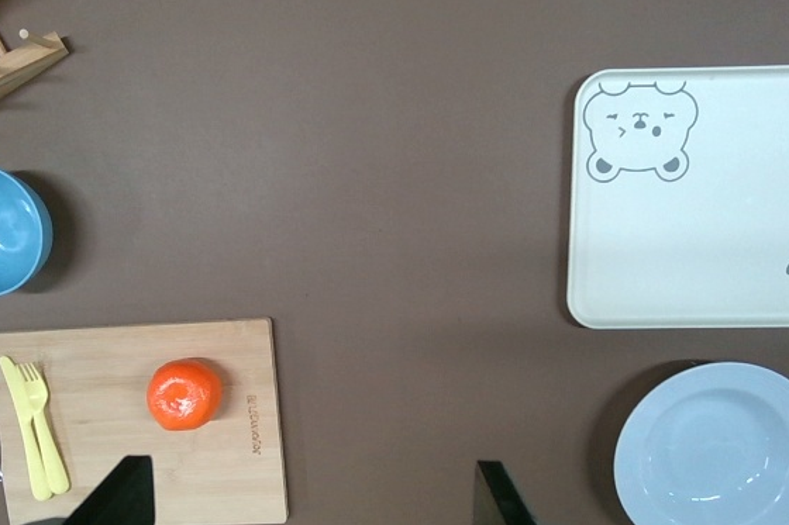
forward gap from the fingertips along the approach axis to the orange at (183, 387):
37.7 cm
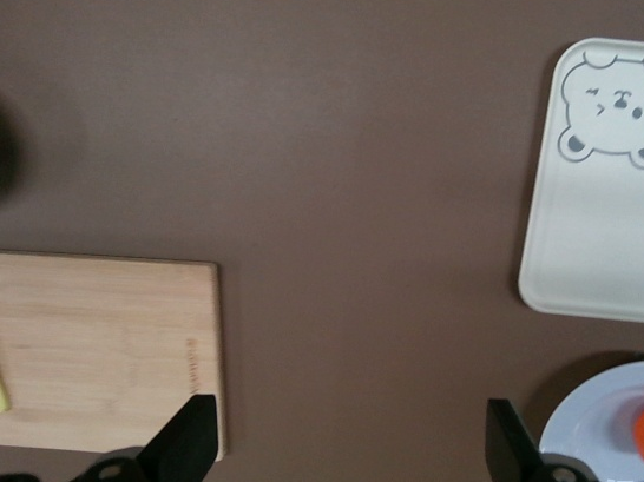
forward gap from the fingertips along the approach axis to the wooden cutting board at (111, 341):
33.2 cm
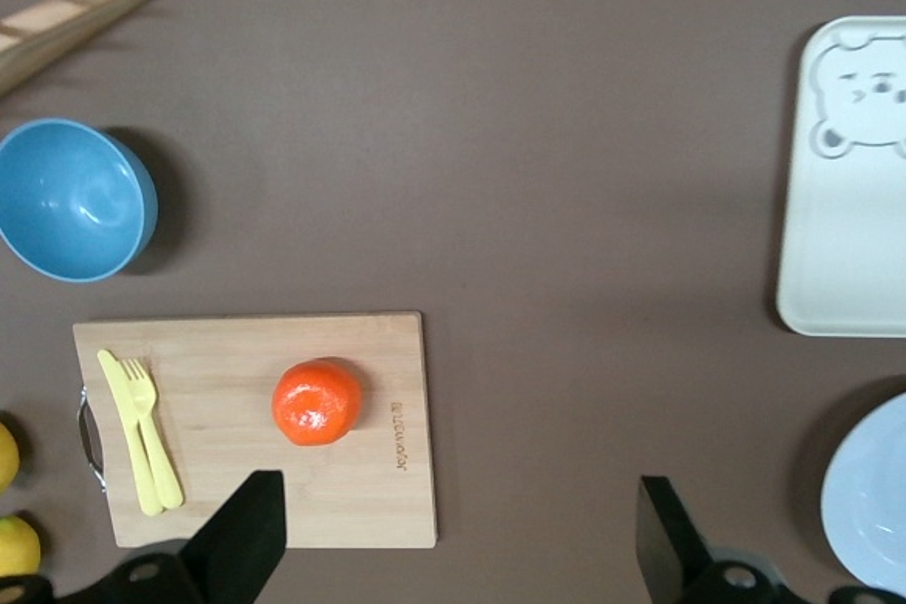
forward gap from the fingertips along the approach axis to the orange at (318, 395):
33.4 cm
